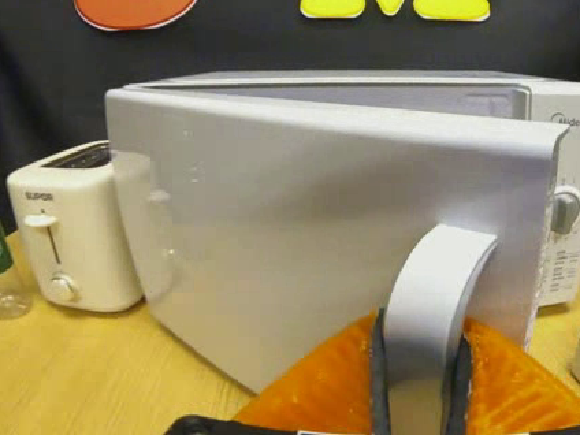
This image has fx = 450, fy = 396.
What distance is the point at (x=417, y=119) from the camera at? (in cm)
Approximately 13.3 cm
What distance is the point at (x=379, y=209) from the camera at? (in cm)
Approximately 14.4 cm
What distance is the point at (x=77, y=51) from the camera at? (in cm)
Approximately 68.8 cm
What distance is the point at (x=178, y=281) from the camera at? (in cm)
Approximately 29.1 cm
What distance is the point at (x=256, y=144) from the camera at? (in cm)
Approximately 17.7 cm
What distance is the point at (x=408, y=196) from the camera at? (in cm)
Approximately 13.5 cm
